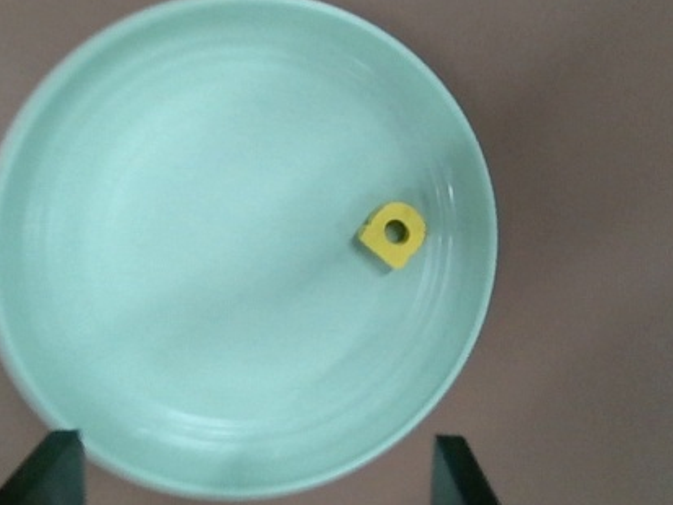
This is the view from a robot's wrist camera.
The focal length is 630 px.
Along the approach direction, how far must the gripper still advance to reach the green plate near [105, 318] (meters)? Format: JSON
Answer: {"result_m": 0.093}
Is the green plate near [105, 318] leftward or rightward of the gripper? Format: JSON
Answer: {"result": "left"}
